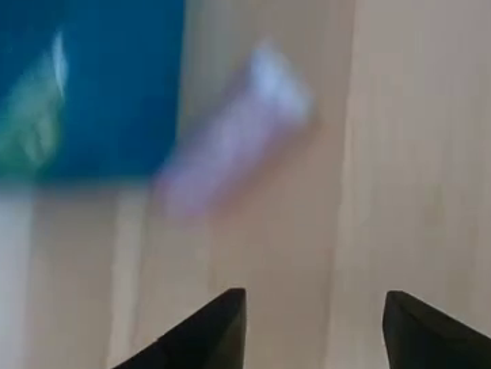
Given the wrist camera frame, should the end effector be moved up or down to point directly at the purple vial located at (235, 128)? Up.
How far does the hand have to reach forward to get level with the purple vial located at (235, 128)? 5.4 cm.
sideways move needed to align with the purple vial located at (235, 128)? 2.4 cm to the left.
